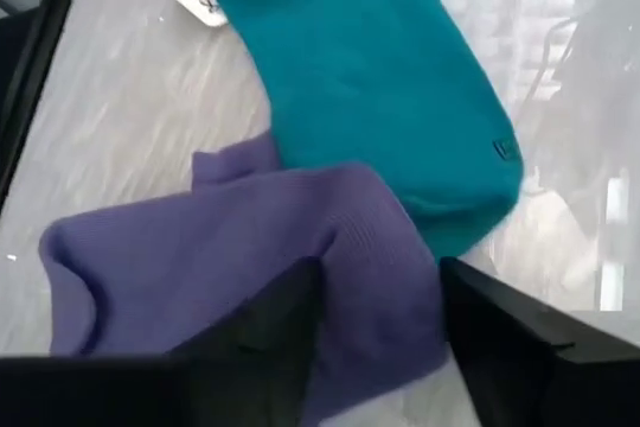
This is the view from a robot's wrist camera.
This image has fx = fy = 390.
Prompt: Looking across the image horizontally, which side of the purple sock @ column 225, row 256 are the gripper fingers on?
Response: right

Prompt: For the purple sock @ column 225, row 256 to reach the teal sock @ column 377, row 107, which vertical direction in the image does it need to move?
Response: up

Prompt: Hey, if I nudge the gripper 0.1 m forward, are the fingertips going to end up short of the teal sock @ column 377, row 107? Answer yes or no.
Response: no

